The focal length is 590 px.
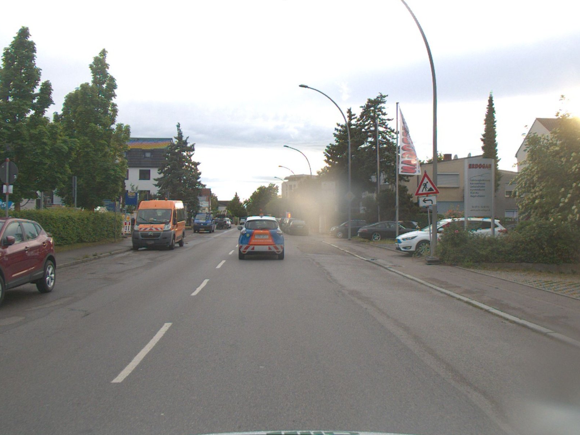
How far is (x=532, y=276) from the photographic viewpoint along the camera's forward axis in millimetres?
15132

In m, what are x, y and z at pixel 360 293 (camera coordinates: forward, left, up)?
(12.16, -1.47, -1.49)

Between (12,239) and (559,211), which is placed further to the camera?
(559,211)

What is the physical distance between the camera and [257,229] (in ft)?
68.9

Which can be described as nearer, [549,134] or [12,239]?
[12,239]

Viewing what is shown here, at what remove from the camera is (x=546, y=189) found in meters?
20.4

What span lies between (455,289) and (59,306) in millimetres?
8103

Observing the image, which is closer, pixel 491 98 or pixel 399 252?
pixel 399 252

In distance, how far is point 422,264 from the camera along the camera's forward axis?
63.3ft

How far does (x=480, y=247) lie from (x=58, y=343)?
14.6 m

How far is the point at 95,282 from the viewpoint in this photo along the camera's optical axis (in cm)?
1473

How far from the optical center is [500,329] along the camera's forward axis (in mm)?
8364

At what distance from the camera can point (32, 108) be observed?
75.5 feet

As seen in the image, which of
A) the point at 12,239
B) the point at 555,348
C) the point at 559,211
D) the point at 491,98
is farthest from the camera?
the point at 491,98

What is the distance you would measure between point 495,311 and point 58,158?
19.3 metres

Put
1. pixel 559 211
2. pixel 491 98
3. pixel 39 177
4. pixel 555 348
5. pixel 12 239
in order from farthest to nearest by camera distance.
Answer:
pixel 491 98 → pixel 39 177 → pixel 559 211 → pixel 12 239 → pixel 555 348

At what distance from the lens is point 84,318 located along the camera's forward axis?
927 centimetres

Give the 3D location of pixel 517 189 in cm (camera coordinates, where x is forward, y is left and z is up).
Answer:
(2579, -997, 120)

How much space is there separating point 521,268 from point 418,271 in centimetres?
360

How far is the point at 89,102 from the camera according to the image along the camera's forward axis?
32.1m

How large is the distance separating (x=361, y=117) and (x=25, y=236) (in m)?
45.1

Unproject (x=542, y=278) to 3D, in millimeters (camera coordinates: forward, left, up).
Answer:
(14588, -6263, -1446)

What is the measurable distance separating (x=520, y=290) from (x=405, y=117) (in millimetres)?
24384
